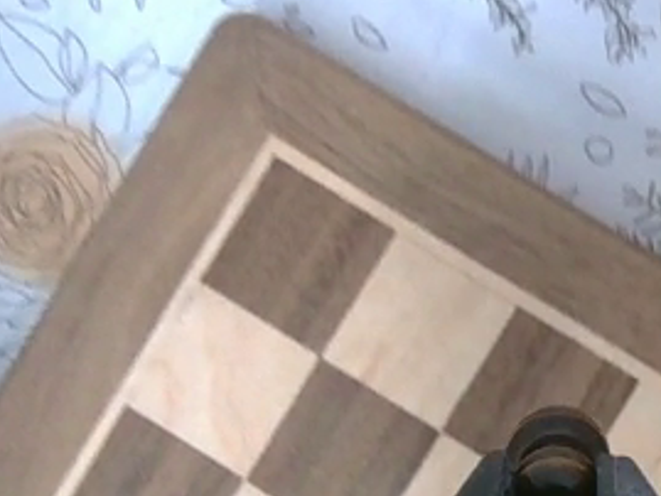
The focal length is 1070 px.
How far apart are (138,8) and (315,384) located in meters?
0.100

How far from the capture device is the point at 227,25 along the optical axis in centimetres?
23.5

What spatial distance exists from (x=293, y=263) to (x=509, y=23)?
7.5cm

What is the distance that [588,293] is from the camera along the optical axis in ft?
0.701

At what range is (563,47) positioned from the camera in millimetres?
243

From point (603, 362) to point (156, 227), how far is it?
3.83 inches

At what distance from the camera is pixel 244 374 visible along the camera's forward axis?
22.9 centimetres

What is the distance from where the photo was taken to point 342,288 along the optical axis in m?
0.226

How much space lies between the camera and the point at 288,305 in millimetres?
228

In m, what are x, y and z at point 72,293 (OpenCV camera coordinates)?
(-0.052, 0.010, 0.239)

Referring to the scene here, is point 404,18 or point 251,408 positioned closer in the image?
point 251,408

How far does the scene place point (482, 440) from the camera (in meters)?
0.217

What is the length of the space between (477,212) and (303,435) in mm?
59

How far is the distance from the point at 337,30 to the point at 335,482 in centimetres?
10.3

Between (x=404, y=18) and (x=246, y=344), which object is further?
(x=404, y=18)

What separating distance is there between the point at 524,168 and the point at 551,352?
4.9cm

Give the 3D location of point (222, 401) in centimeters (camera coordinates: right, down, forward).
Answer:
(-2.2, 3.2, 23.0)

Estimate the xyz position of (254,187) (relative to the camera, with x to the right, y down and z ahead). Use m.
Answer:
(-0.015, -0.012, 0.231)

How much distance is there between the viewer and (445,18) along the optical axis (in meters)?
0.249

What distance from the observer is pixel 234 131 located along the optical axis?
233 mm
